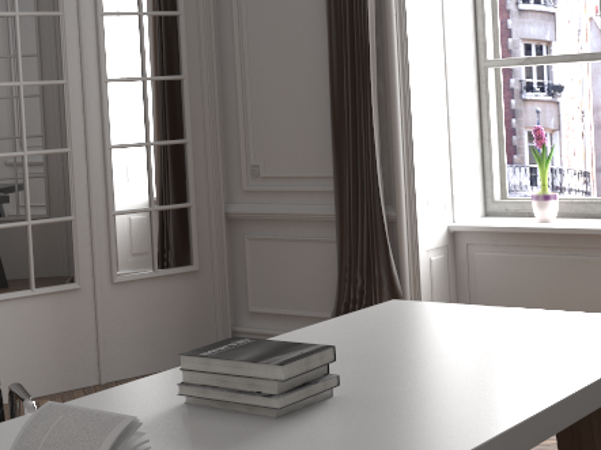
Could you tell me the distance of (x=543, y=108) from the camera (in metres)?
8.95

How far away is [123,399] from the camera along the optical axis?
8.38ft

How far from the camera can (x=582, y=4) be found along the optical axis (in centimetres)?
875

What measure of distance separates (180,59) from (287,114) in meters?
0.63

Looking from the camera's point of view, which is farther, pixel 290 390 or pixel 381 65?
pixel 381 65

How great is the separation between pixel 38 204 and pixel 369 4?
185cm

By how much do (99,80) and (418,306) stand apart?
2.90 m

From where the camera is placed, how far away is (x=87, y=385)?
19.5 ft

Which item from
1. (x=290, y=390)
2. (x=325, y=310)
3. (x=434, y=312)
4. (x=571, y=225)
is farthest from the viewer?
(x=325, y=310)

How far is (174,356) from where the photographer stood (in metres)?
6.26

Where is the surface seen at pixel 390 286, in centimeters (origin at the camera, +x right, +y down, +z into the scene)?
(43, 29, 582)

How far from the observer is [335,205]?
5.94 m

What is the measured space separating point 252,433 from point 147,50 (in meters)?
4.07

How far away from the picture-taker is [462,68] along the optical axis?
614cm

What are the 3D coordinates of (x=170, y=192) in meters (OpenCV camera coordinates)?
(-0.67, -0.17, 6.19)

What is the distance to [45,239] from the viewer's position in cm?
575

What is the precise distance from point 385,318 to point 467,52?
3137mm

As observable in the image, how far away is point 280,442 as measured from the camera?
219 centimetres

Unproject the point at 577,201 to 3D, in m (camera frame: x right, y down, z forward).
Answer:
(1.36, -0.12, 6.05)

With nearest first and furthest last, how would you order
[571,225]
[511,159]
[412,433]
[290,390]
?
[412,433] < [290,390] < [571,225] < [511,159]

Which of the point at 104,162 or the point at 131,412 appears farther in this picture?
the point at 104,162

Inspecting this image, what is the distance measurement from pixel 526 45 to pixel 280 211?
137 inches

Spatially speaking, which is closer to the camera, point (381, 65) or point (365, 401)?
point (365, 401)
